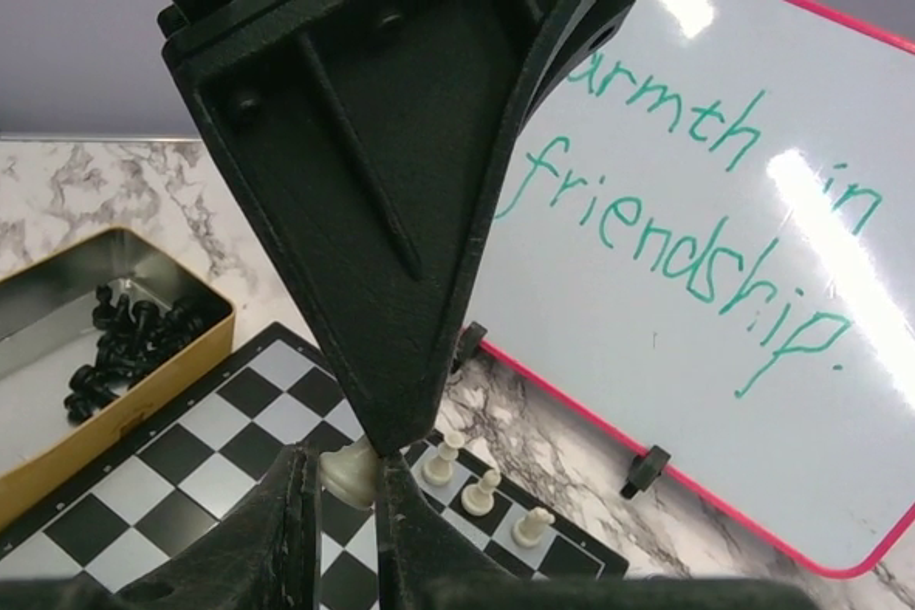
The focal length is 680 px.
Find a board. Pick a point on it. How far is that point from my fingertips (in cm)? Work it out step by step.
Where the fingertips would meet: pixel (349, 461), depth ≈ 14.9 cm
Board: pixel (750, 285), depth ≈ 43.5 cm
Forward = object depth − fingertip depth = 43.5 − 14.9 = 28.6 cm
Right of the fingertips ≈ 25.0 cm
Down from the fingertips ≈ -7.7 cm
Total distance = √(forward² + right² + down²) = √(28.6² + 25.0² + (-7.7)²) = 38.8 cm
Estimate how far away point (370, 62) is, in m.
0.13
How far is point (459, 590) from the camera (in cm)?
3.3
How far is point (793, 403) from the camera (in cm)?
42.5
